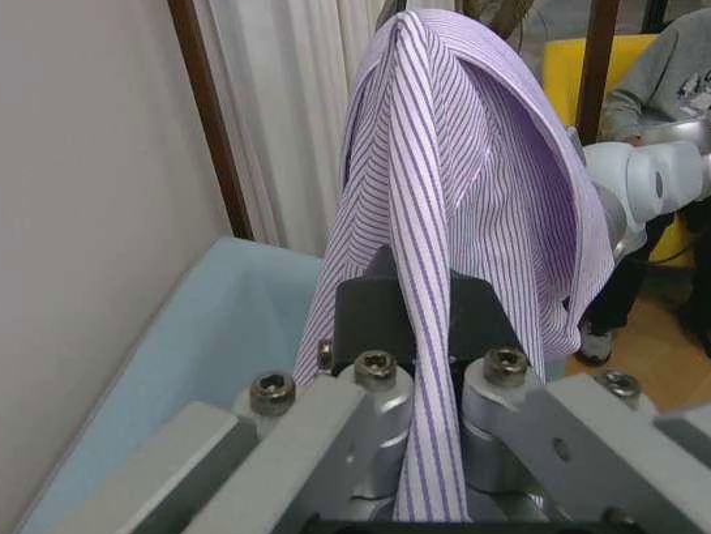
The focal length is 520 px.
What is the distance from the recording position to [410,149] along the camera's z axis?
173 millimetres

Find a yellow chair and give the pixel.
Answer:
(570, 67)

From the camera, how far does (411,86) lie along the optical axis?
0.591ft

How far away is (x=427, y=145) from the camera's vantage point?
17.3 cm

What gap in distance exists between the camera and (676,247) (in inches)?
61.83

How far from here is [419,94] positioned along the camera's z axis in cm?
18.0

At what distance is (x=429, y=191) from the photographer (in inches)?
6.55
